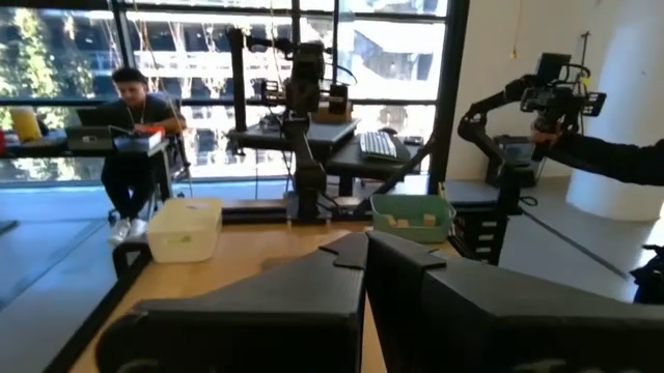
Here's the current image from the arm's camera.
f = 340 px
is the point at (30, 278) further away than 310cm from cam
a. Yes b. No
b.
